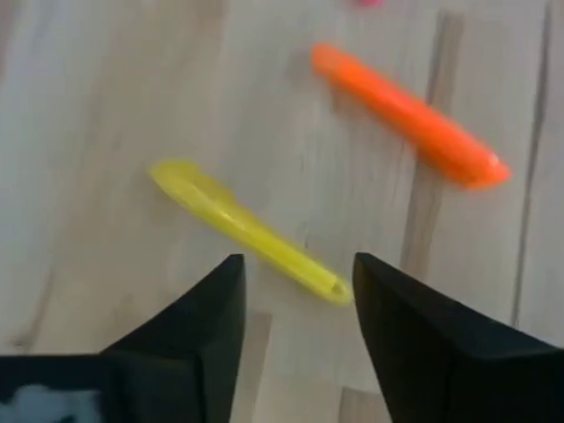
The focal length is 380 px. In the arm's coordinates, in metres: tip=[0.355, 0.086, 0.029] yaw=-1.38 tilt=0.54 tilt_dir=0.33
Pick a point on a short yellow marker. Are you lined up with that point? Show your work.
Short yellow marker: pixel (248, 240)
Where the gripper would land: (307, 273)
Offset right in the image ≈ -0.021 m
Offset up in the image ≈ 0.012 m
Image right, in the arm's axes = (cos(yaw), sin(yaw)) = (cos(-1.38), sin(-1.38)) = (0.190, -0.982)
Image up, in the arm's axes = (-sin(yaw), cos(yaw)) = (0.982, 0.190)
Move = offset right × image right + offset up × image up = -0.021 × (0.190, -0.982) + 0.012 × (0.982, 0.190) = (0.008, 0.023) m
Goal = tip + move = (0.355, 0.086) + (0.008, 0.023) = (0.363, 0.109) m
Length of the move = √(0.008² + 0.023²) = 0.024 m
Lined up (within 0.02 m)? 0.024 ≥ 0.02, so no
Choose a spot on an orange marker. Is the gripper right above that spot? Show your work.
Orange marker: pixel (407, 114)
Where the gripper would land: (307, 273)
Offset right in the image ≈ 0.038 m
Offset up in the image ≈ 0.058 m
Image right, in the arm's axes = (cos(yaw), sin(yaw)) = (cos(-1.38), sin(-1.38)) = (0.190, -0.982)
Image up, in the arm's axes = (-sin(yaw), cos(yaw)) = (0.982, 0.190)
Move = offset right × image right + offset up × image up = 0.038 × (0.190, -0.982) + 0.058 × (0.982, 0.190) = (0.064, -0.026) m
Goal = tip + move = (0.355, 0.086) + (0.064, -0.026) = (0.419, 0.060) m
Length of the move = √(0.064² + (-0.026)²) = 0.069 m
Lined up (within 0.02 m)? 0.069 ≥ 0.02, so no
